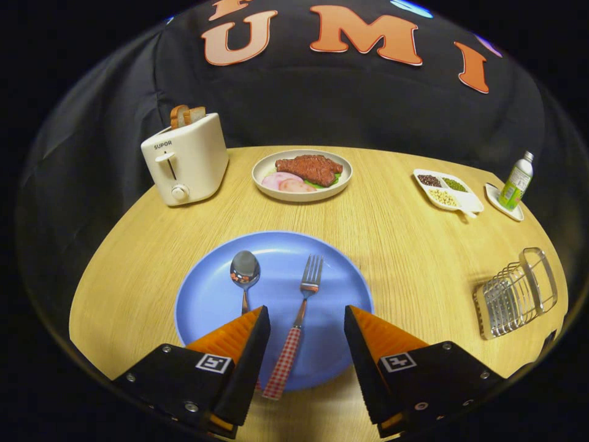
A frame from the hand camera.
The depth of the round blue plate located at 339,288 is 0.211 m.
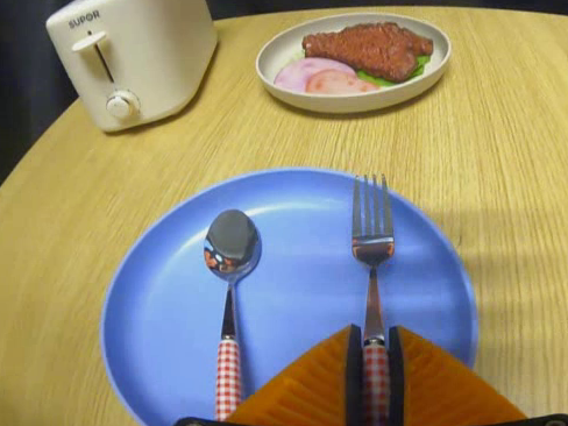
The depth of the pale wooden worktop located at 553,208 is 0.212 m.
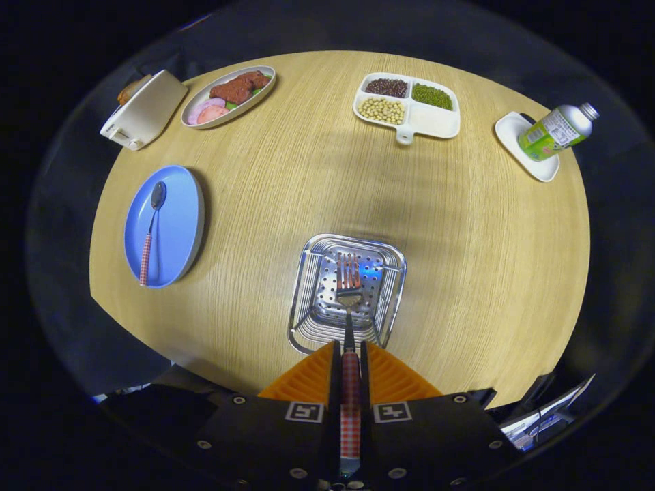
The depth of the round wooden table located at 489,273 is 0.215 m.
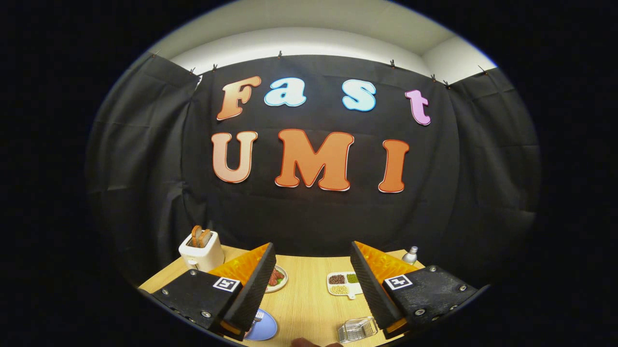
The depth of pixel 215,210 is 0.792 m.
